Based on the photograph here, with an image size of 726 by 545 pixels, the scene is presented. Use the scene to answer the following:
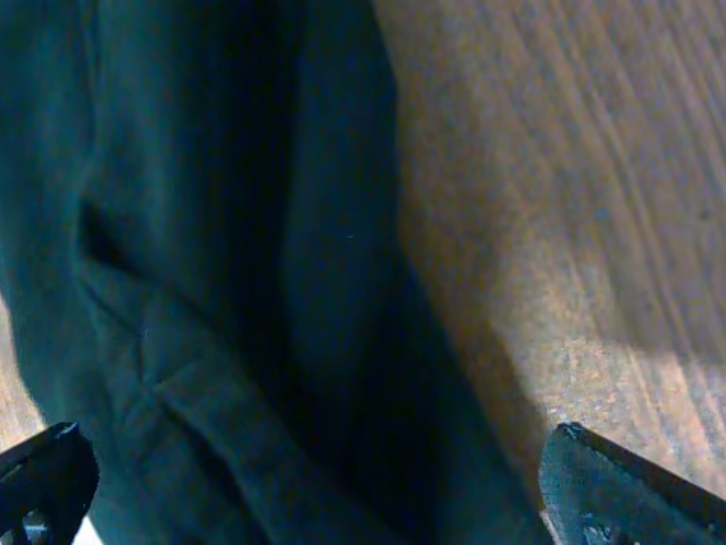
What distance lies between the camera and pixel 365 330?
0.13 meters

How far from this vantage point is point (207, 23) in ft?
0.39

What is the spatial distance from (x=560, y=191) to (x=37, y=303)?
152 mm

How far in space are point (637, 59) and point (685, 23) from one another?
1.2 centimetres

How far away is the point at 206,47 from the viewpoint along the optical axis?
11.9cm

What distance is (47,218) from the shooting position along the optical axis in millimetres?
139

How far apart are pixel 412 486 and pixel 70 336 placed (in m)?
0.11

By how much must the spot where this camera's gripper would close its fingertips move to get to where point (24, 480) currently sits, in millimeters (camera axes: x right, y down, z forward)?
(-43, -2, -23)

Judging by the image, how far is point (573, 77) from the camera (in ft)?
0.41

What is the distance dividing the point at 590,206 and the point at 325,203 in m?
0.07

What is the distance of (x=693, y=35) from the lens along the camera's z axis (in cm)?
12.0

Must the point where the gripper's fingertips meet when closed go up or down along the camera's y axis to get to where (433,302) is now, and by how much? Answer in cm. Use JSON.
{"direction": "up", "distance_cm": 2.7}

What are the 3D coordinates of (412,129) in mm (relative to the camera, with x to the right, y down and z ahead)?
(13, -38, 131)

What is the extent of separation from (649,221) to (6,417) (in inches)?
8.04

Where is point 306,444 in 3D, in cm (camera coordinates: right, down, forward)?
(-1.5, 4.6, 13.0)

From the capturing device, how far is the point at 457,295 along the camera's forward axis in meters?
0.13

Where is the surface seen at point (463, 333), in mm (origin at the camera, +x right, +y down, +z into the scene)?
(26, 16, 132)

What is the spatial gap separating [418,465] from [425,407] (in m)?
0.02

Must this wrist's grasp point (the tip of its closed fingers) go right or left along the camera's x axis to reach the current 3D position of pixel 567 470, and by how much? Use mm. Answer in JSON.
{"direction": "right", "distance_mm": 46}

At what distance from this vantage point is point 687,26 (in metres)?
0.12

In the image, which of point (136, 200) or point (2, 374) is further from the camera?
point (2, 374)

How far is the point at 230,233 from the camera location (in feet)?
0.41

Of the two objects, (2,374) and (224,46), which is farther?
(2,374)

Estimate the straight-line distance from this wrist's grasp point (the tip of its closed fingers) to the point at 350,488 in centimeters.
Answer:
4.6
